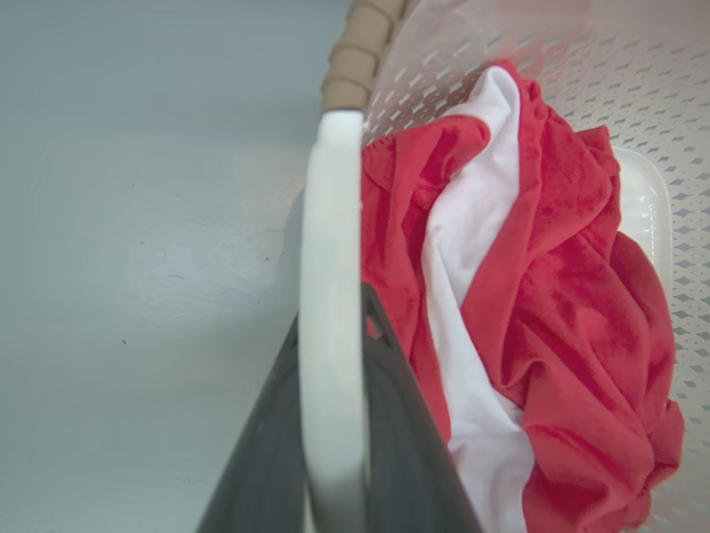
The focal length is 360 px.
the point at (106, 74) farther than the point at (425, 263) by	6.9 centimetres
estimated 3D distance, the point at (523, 292) to the point at (106, 74)	25.3 centimetres
the point at (163, 163) depth from viewpoint	21.3 centimetres
the point at (515, 271) depth	13.9 centimetres
far object the point at (137, 235) vs the point at (625, 413)	the point at (137, 235)
depth at the point at (523, 292)	14.6 centimetres
